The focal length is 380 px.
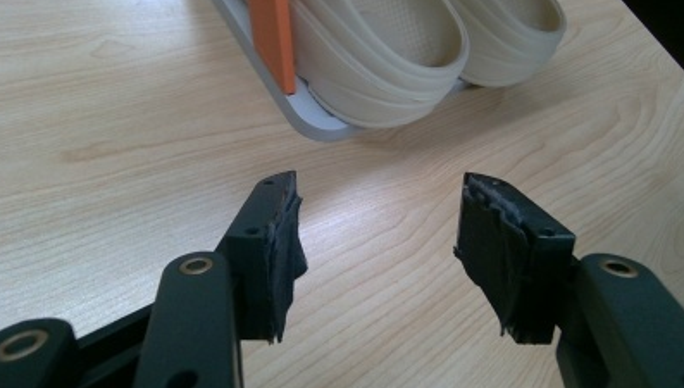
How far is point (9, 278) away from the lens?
144mm

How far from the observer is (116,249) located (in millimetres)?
161

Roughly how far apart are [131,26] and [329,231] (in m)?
0.161

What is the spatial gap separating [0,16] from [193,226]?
14.5 centimetres

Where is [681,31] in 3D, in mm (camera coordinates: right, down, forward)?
(490, -234, 537)

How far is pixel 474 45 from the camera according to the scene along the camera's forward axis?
0.825 ft

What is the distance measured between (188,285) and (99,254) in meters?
0.119

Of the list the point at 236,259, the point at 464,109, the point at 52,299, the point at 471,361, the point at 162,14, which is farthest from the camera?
the point at 464,109

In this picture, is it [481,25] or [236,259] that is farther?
[481,25]

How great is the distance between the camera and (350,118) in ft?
0.700

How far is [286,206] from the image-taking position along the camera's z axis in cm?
9.4

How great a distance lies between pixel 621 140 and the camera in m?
0.344

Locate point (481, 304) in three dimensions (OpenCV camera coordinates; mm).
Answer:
(81, 64, 214)

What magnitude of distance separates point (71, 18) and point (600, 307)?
0.260m

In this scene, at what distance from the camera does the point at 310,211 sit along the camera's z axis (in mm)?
202

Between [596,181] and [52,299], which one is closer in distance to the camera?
[52,299]

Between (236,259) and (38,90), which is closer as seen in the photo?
(236,259)

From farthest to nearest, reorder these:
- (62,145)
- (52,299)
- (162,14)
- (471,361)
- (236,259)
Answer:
(162,14), (471,361), (62,145), (52,299), (236,259)

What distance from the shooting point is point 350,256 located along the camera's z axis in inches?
7.82

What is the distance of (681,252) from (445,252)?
0.233 meters

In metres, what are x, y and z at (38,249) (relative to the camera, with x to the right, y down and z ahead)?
(-0.123, 0.022, 0.151)

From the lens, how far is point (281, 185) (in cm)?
10.0

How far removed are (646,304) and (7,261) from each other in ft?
0.657
